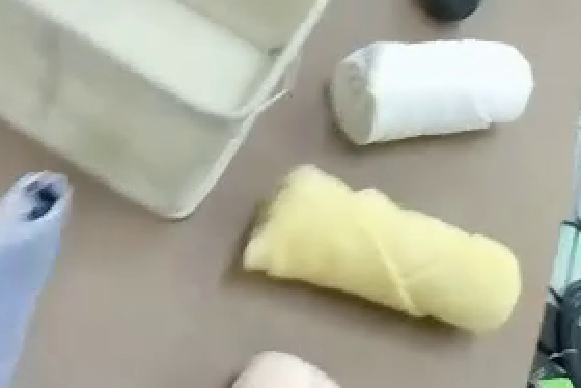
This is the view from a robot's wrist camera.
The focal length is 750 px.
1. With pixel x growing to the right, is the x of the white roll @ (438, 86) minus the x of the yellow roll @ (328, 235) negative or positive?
positive
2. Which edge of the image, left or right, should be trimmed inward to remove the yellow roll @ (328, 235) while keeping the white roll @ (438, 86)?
left
